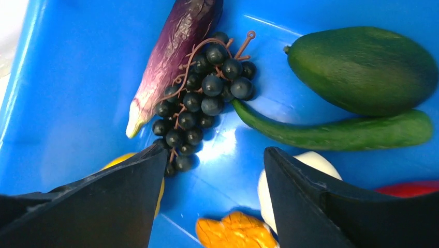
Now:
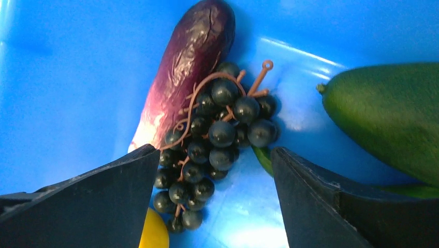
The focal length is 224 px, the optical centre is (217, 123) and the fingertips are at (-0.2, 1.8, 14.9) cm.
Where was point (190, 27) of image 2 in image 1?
[188, 0]
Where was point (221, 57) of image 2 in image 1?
[211, 27]
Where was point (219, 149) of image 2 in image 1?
[209, 97]
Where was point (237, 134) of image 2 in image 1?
[223, 88]
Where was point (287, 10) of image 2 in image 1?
out of view
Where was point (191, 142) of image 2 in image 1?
[186, 95]
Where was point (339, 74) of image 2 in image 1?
[300, 38]
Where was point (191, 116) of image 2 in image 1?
[188, 72]
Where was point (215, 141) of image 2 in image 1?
[207, 91]
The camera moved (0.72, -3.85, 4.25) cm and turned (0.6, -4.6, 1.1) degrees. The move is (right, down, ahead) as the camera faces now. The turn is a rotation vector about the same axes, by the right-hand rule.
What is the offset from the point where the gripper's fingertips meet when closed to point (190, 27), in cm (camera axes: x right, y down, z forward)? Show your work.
Match in image 1: (188, 0)
Lens distortion: small
Corrected for the turn = (188, 0) rotated by (-0.6, 4.6, -1.1) degrees = (204, 4)
Disparity in y = 4 - 27 = -23 px
Pixels from centre = 4 - 123 = -119 px
Depth = (focal length * move down - pixels from centre * move ahead) / disparity = (224 * (-3.85) - (-119) * 4.25) / (-23) = (-862.4 - (-505.75)) / (-23) = -356.65 / (-23) = 15.5 cm
Right of the camera = (x - centre x) * depth / focal length = (190 - 217) * 15.5 / 224 = -1.9 cm
Down from the camera = (y - centre y) * depth / focal length = (27 - 123) * 15.5 / 224 = -6.6 cm
Offset = (right, down, depth) - fingertips = (-1.9, -6.6, 15.5) - (-0.2, 1.8, 14.9) = (-1.7, -8.4, 0.6) cm
Between the fingers? no
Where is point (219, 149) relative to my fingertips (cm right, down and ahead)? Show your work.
Match in image 1: (209, 97)
Lens distortion: small
Corrected for the turn = (209, 97) rotated by (-0.6, 4.6, -1.1) degrees = (227, 99)
Disparity in y = 99 - 149 = -50 px
Pixels from centre = 99 - 123 = -24 px
Depth = (focal length * move down - pixels from centre * move ahead) / disparity = (224 * (-3.85) - (-24) * 4.25) / (-50) = (-862.4 - (-102)) / (-50) = -760.4 / (-50) = 15.2 cm
Right of the camera = (x - centre x) * depth / focal length = (219 - 217) * 15.2 / 224 = 0.1 cm
Down from the camera = (y - centre y) * depth / focal length = (149 - 123) * 15.2 / 224 = 1.8 cm
Offset = (right, down, depth) - fingertips = (0.1, 1.8, 15.2) - (-0.2, 1.8, 14.9) = (0.3, 0.0, 0.3) cm
Between the fingers? yes
